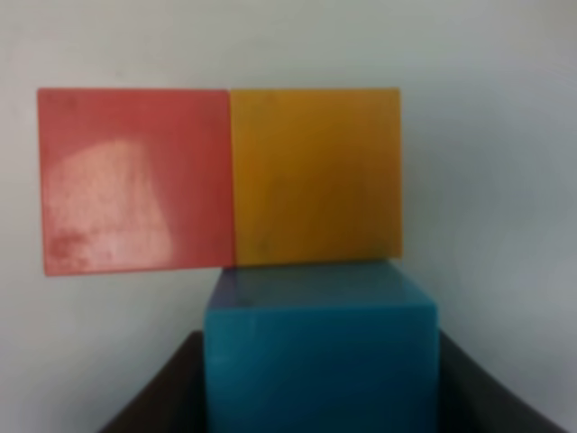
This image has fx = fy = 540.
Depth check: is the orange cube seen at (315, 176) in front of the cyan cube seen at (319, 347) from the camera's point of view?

no

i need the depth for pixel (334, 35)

approximately 16.3 cm

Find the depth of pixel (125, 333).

approximately 16.0 cm

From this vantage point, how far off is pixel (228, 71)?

approximately 16.0 cm

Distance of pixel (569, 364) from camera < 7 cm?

no

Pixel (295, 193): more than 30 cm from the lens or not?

no

